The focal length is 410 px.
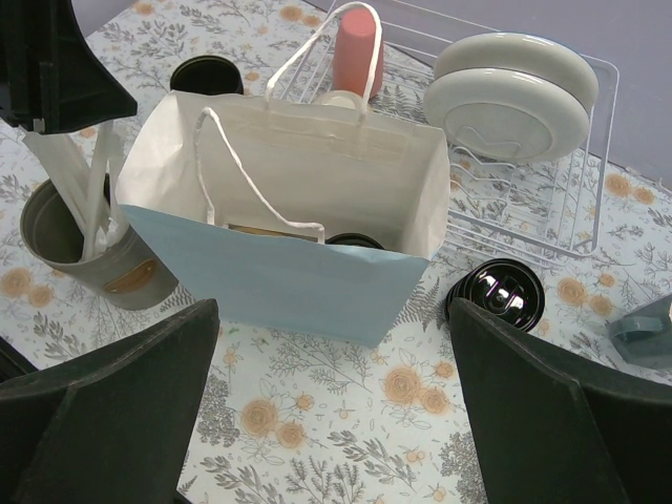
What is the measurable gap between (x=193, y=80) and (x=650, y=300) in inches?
26.75

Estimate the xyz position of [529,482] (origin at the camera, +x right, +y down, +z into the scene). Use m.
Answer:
(0.041, 0.048, 0.087)

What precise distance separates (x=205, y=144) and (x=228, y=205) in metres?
0.090

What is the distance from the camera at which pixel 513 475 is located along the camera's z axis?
9.5cm

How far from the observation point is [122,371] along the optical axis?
0.084 metres

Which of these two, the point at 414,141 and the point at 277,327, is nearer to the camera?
the point at 414,141

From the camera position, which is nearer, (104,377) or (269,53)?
(104,377)

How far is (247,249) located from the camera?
0.958 ft

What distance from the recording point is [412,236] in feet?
1.114

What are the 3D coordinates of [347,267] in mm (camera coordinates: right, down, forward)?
(7, 7, 289)

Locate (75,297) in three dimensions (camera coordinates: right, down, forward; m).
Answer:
(-0.331, 0.052, 0.517)

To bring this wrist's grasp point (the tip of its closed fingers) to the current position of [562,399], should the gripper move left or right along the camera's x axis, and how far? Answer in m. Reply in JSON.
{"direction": "right", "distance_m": 0.043}

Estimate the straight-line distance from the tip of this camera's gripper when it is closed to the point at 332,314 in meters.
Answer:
0.260

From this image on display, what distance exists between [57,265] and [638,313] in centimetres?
61.6

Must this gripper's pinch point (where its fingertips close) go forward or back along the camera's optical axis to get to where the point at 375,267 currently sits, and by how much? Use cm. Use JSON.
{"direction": "forward", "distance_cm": 13.1}

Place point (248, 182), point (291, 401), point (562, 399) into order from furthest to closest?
point (291, 401) > point (248, 182) > point (562, 399)

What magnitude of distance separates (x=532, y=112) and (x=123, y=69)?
61.9 cm

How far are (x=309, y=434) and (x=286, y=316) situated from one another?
0.463 ft

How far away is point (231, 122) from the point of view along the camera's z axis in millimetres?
332

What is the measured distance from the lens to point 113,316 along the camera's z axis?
1.674 feet

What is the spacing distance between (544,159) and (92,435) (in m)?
0.588

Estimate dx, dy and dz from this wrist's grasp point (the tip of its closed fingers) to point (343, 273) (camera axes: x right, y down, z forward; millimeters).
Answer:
(7, -7, 151)

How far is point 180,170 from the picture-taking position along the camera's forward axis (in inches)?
13.21

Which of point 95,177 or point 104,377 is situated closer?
point 104,377

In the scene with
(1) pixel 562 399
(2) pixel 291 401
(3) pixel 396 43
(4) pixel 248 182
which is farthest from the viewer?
(3) pixel 396 43

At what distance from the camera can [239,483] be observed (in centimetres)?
44.7

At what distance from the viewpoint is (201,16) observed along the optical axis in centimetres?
71.9
